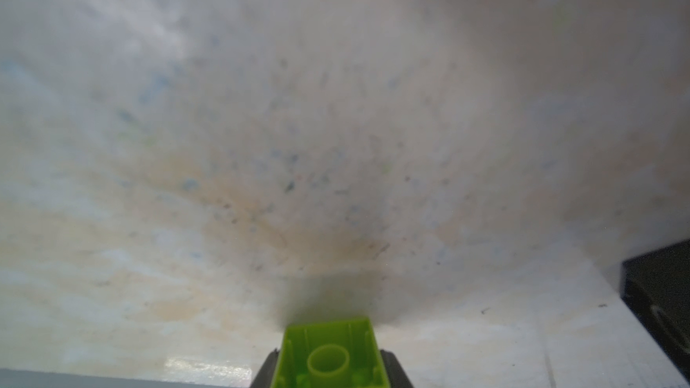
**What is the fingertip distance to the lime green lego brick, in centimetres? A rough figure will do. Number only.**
2

